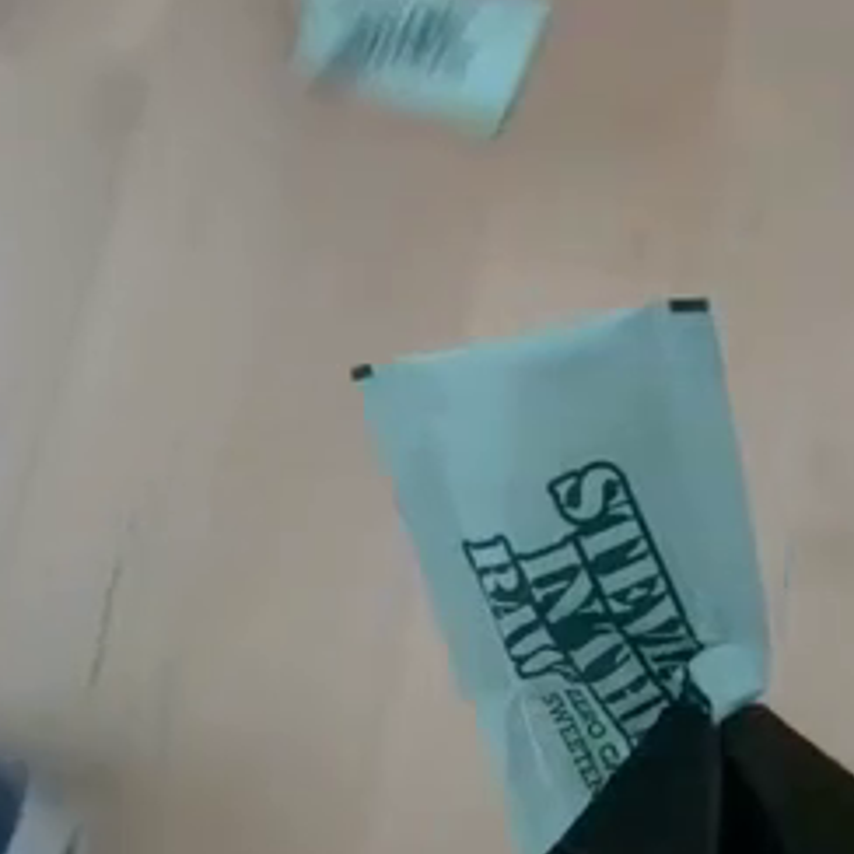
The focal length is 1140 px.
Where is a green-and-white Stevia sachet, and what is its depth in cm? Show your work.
Location: (554, 442)
Edges: (440, 614), (754, 543)
Span in pixels = √((754 - 440)² + (614 - 543)²) = 322 px
Real span ≈ 2.9 cm
Depth = focal length × real span / span in pixels = 1140 × 2.9 / 322 = 10.3 cm
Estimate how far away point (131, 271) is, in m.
0.259
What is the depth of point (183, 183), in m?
0.263
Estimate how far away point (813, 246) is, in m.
0.236
